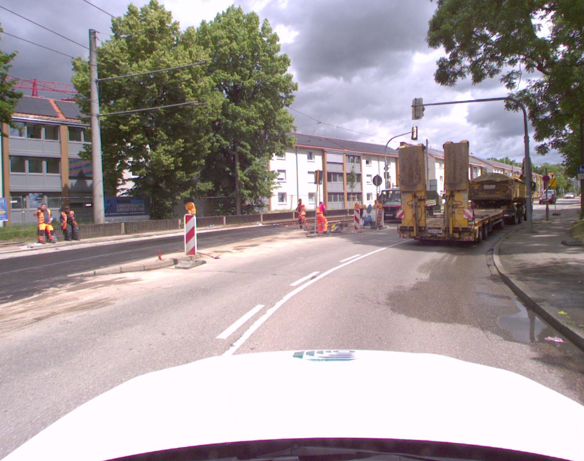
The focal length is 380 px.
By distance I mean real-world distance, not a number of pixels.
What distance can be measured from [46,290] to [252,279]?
3698 millimetres

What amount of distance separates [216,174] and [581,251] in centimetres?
2701

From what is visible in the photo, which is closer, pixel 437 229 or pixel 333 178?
pixel 437 229

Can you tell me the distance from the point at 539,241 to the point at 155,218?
22377mm

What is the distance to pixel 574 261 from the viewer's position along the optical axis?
8.06 meters

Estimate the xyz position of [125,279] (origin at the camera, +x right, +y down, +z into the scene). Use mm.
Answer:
(-3449, 984, 8421)

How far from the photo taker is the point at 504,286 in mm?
6847

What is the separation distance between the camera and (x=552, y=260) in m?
8.41

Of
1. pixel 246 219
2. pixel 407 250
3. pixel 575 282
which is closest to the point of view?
pixel 575 282

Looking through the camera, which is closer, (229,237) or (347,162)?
(229,237)

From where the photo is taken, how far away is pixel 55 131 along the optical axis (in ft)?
105

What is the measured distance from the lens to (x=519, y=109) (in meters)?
17.5

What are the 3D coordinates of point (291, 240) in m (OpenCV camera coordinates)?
(0.02, 0.37, 15.55)

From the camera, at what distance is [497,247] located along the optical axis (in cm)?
1150

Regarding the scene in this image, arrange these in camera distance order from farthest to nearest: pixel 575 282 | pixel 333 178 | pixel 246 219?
pixel 333 178 > pixel 246 219 > pixel 575 282

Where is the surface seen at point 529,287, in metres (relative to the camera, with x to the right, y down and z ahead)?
(3.95, 0.93, 6.18)

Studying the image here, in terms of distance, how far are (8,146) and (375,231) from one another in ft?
88.0

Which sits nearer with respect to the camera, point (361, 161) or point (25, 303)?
point (25, 303)

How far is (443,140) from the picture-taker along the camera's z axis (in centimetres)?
1206

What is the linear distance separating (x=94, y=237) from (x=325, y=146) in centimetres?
3522

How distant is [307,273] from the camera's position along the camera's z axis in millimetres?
8523

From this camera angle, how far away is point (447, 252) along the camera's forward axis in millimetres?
11344

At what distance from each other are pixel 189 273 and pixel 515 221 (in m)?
19.7
